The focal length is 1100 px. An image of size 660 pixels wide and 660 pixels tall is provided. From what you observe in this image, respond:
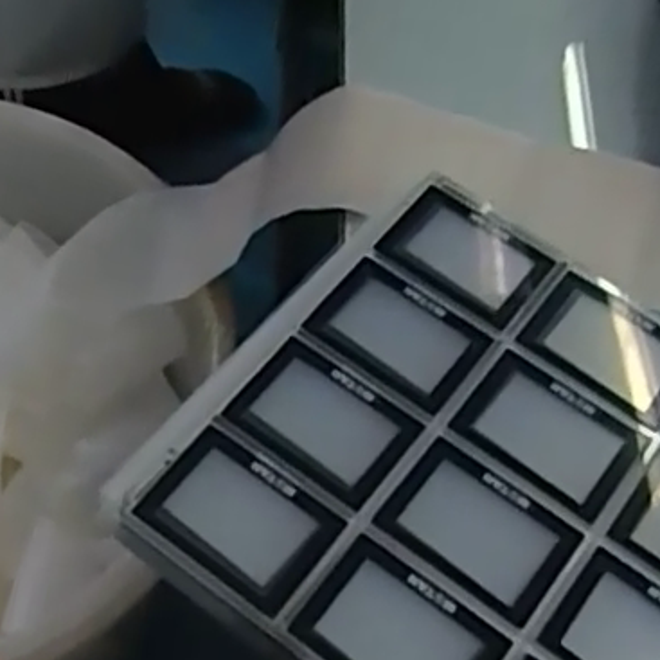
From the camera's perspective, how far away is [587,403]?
1.891 ft

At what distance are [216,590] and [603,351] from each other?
24.5 centimetres

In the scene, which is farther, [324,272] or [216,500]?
[324,272]

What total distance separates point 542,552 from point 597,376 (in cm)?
11.1

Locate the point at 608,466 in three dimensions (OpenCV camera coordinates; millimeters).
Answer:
(138, 69, 557)

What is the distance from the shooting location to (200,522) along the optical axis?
520 mm

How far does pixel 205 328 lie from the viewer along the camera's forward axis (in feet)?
3.189

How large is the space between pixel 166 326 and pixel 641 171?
448 millimetres

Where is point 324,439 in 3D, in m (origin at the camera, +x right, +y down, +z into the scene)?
(-0.003, 0.055, 0.547)

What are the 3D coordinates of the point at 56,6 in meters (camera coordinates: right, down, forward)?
(-0.264, -0.309, 1.054)

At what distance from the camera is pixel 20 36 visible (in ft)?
3.510

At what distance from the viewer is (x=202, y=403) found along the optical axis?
547 millimetres

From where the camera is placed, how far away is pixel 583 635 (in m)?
0.509

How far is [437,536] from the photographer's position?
52.7 centimetres

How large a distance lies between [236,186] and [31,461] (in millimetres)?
311

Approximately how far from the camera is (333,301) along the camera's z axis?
0.598 metres

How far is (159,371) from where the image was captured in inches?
38.76

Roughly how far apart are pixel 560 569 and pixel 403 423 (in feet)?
0.338

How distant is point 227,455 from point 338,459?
5.5 centimetres
